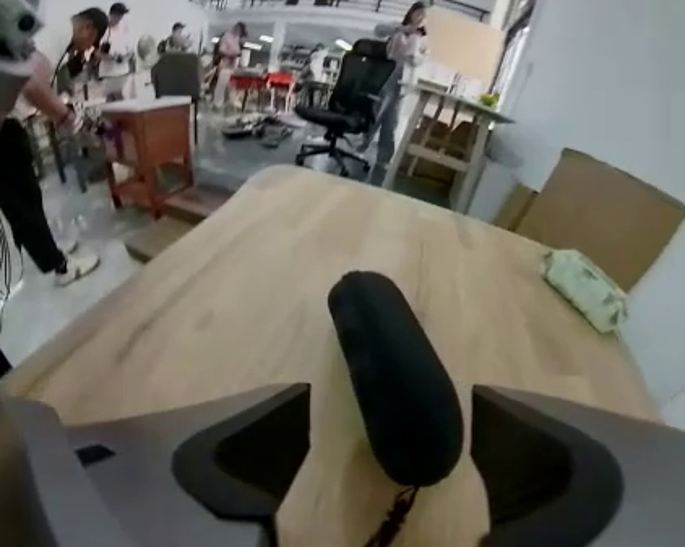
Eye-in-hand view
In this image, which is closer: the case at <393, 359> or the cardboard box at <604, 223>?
case
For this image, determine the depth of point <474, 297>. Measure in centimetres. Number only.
27.3
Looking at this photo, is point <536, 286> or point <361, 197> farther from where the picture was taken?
point <361, 197>
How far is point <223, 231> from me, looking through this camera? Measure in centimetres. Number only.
30.5
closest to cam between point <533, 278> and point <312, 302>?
point <312, 302>
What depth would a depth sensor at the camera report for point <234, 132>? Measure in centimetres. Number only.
220.2
